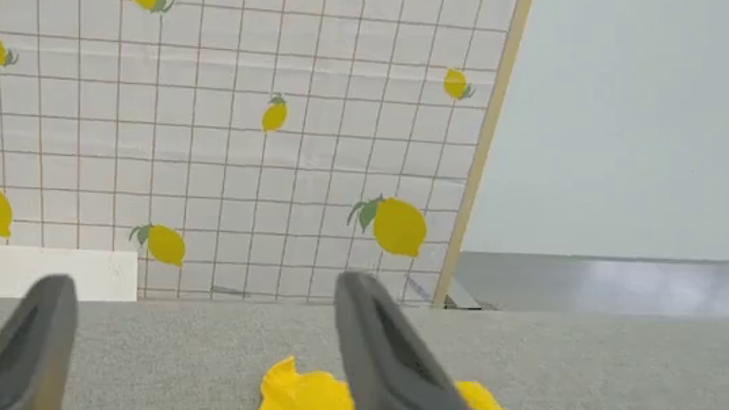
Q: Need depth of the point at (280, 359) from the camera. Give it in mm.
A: about 375 mm
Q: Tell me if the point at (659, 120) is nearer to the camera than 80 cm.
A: no
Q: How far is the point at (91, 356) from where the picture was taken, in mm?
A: about 337 mm
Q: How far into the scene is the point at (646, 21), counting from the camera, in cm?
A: about 119.1 cm
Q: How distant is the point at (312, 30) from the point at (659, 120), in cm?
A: about 69.1 cm
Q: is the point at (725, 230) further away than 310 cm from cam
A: no
